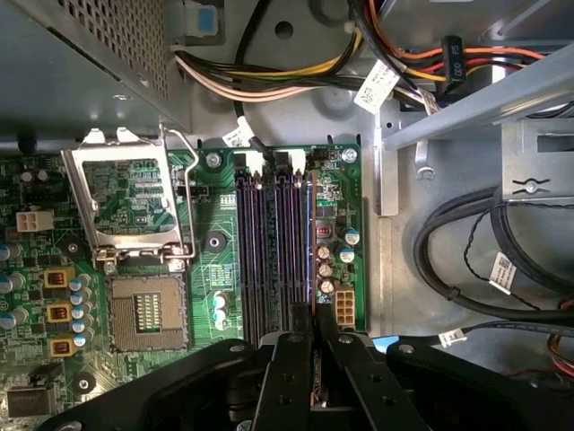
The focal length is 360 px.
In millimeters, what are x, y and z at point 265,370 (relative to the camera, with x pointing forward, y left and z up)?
(107, 7, -46)

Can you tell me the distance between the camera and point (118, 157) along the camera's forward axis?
0.531 feet

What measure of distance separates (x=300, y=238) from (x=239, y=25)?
4.71 inches

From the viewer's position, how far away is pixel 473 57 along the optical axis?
171 millimetres

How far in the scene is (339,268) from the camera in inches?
7.40

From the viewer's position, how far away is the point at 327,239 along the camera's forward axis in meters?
0.186

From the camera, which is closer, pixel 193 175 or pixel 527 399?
pixel 527 399

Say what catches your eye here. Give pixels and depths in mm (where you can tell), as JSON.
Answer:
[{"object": "white connector", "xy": [345, 311], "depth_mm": 185}, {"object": "open processor socket", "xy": [144, 314], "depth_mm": 190}, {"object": "ram", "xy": [313, 235]}]

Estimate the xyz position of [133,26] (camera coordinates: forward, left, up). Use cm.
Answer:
(11.7, 5.1, 6.4)

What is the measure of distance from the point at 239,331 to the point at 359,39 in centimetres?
16.2

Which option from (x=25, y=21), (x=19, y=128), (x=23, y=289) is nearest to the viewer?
(x=25, y=21)

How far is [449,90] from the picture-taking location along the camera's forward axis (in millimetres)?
170

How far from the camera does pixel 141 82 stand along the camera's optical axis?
122 mm

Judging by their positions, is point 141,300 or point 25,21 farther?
point 141,300

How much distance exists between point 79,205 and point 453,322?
0.215 metres

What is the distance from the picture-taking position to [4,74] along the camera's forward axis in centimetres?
9.3

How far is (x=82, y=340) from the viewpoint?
18.1cm

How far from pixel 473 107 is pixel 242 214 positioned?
4.60 inches
